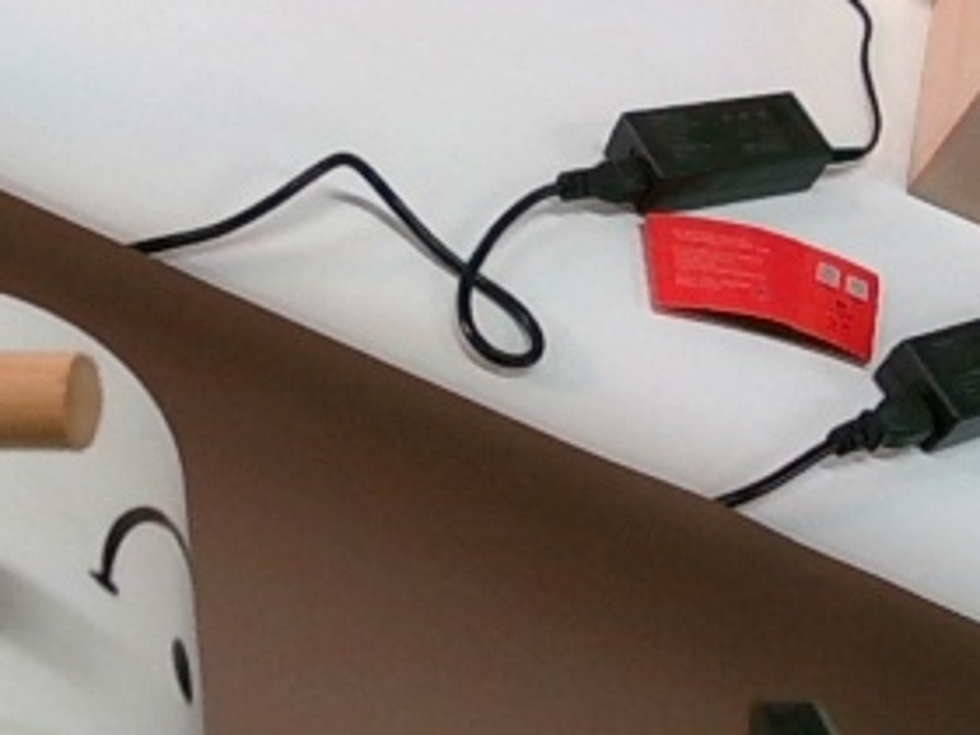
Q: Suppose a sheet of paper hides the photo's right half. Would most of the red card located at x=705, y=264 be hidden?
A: Yes
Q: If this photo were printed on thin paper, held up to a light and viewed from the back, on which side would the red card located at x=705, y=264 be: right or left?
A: Left
